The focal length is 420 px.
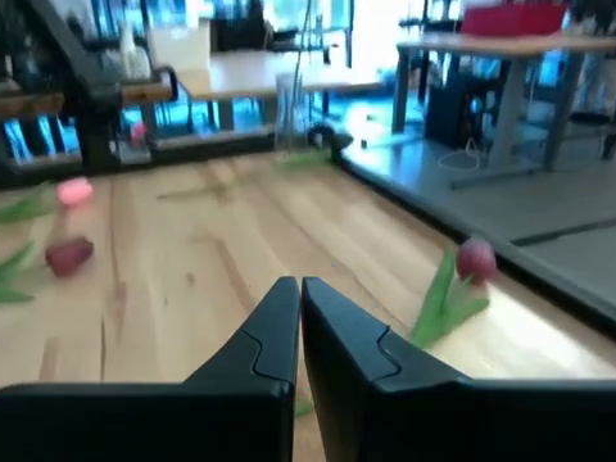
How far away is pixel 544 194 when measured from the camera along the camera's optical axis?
2.731 meters

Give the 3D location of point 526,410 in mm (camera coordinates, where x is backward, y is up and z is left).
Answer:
(-37, -15, -18)

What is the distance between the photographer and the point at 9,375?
0.286 metres

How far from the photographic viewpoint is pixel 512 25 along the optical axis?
9.215ft

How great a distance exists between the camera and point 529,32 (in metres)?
2.835

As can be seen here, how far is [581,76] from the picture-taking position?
306.5 centimetres

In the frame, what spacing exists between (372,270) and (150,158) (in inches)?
18.55

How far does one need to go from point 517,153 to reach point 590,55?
0.754 meters

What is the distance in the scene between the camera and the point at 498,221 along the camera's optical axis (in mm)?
2393

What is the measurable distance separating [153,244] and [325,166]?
334 millimetres

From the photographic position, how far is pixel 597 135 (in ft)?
10.377

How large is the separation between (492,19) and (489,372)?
3277 millimetres

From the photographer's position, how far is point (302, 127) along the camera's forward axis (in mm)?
737

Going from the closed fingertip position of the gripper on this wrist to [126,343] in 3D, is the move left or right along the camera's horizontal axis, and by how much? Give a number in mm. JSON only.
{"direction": "left", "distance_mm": 144}

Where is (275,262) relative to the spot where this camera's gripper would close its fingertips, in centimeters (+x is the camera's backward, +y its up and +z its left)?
(-31.9, -1.5, 3.4)

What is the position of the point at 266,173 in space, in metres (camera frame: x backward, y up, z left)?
(-0.669, 0.092, 0.069)

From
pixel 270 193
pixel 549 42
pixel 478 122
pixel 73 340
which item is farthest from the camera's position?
pixel 478 122

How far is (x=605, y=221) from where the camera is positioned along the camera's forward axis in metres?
2.380

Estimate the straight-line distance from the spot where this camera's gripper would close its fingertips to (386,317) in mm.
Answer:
254

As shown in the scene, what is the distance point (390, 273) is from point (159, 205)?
330 mm

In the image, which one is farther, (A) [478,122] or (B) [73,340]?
(A) [478,122]

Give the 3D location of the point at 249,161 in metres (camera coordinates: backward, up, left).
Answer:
(-0.734, 0.124, 0.105)

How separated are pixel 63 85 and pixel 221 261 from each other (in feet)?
1.388

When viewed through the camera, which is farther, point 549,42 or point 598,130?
point 598,130

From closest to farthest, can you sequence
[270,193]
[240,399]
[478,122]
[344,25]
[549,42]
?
1. [240,399]
2. [270,193]
3. [549,42]
4. [478,122]
5. [344,25]

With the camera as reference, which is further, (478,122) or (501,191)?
(478,122)

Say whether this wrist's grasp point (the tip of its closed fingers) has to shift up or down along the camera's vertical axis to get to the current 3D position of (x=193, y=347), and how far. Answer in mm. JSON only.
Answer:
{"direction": "down", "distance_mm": 73}
